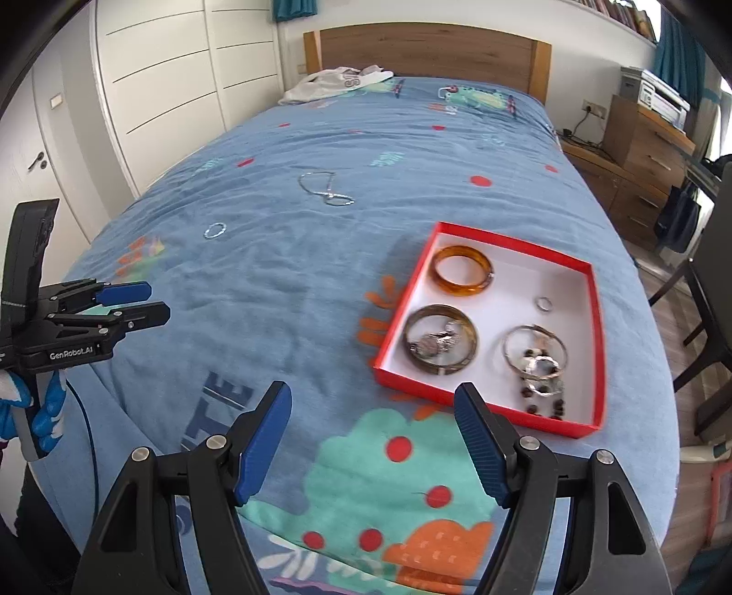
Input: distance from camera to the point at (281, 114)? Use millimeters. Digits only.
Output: 988
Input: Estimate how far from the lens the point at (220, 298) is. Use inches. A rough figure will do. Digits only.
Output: 12
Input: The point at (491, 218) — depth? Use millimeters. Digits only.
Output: 381
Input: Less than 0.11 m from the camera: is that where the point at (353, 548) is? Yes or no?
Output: No.
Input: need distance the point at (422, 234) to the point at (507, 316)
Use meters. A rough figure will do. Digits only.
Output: 0.16
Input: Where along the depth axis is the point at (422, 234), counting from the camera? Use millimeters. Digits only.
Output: 358
